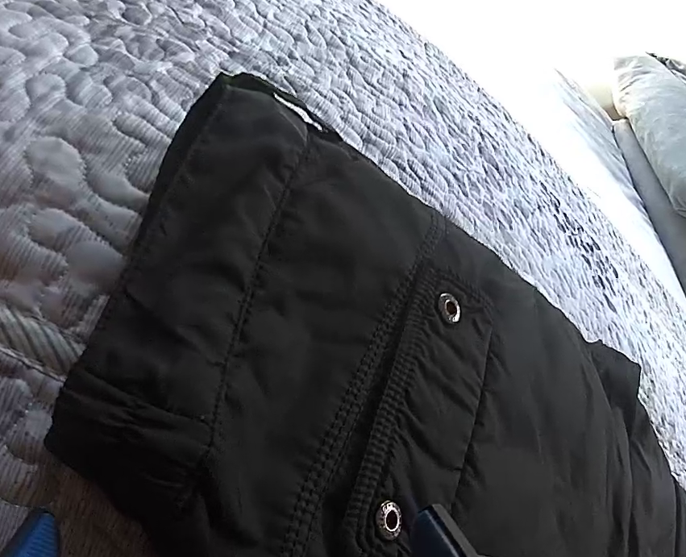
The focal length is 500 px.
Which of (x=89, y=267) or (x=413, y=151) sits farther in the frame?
(x=413, y=151)

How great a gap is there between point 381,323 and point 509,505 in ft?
0.30

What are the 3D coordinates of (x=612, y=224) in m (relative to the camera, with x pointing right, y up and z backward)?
(0.480, 0.115, -0.782)

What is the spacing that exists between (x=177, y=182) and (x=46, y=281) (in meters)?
0.06

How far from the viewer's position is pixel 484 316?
0.20 m

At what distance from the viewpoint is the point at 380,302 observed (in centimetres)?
16.8

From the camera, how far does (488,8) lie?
1182 millimetres

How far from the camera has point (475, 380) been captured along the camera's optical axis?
18.1 centimetres

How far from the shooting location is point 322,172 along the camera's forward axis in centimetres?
17.6

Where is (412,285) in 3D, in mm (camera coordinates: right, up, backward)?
(25, -2, -179)

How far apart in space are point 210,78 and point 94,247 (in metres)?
0.14

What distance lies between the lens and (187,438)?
0.340 feet

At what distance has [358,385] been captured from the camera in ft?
0.49

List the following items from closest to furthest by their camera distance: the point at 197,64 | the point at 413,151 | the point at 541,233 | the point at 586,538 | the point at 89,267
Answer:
the point at 89,267 < the point at 586,538 < the point at 197,64 < the point at 413,151 < the point at 541,233

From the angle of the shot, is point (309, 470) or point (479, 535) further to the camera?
point (479, 535)

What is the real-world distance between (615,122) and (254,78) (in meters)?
1.52

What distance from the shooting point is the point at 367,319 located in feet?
0.53

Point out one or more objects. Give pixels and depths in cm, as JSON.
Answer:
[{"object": "pants", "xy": [366, 407], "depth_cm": 14.9}]
